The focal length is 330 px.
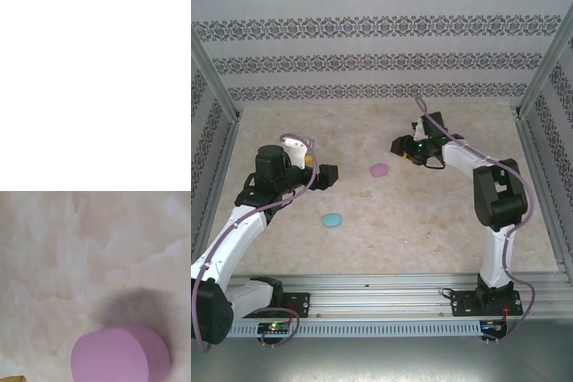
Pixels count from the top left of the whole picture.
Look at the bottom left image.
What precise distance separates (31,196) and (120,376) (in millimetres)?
163

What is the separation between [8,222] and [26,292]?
0.07 metres

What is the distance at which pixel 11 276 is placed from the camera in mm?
292

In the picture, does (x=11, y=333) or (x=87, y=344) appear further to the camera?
(x=11, y=333)

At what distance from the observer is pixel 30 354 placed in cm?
27.7

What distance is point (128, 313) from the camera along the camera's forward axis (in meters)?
0.20

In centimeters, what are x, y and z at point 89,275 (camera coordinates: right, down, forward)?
(-0.4, -0.8, 22.1)

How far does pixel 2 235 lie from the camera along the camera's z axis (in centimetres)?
29.7

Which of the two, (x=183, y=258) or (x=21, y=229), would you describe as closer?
(x=183, y=258)

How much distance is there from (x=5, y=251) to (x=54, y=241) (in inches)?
2.82

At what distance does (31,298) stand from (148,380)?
0.463ft

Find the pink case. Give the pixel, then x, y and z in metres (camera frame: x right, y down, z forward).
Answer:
(120,362), at (0.013, 0.039, 0.171)

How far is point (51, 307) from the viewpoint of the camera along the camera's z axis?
0.831ft

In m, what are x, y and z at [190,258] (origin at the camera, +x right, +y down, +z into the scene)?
(0.049, -0.014, 0.167)

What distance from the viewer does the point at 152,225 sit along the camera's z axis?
18.2cm

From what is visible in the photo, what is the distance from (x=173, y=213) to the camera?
0.564 ft

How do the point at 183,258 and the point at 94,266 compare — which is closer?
the point at 183,258

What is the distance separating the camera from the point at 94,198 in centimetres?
21.3
